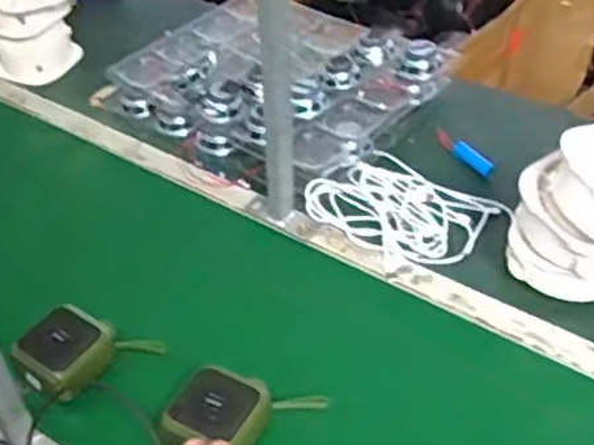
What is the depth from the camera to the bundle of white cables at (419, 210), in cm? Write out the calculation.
Edges: (311, 179), (472, 251)
Physical span across the view: about 23.1 cm
Span in the image = sqrt((472 - 311)^2 + (251 - 179)^2) = 176 px
Focal length: about 730 px
Distance = focal length * physical span / span in the image = 730 * 23.1 / 176 = 95.8 cm
